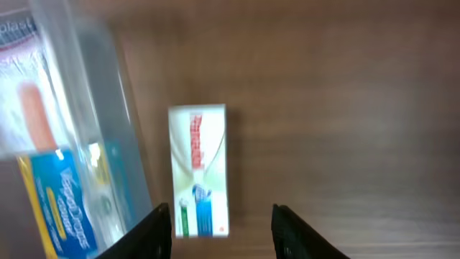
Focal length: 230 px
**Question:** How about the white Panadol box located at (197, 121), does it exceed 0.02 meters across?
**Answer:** yes

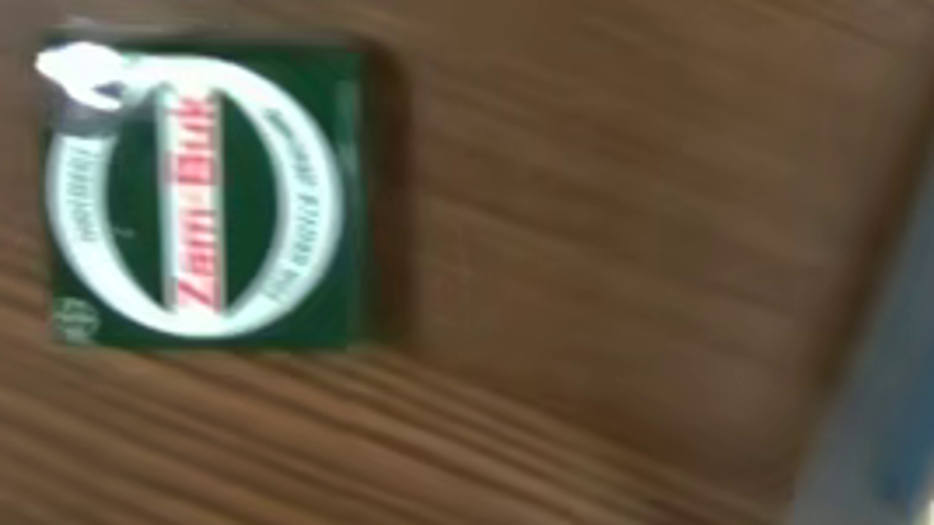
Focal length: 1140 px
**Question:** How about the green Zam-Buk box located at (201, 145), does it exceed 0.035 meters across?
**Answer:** yes

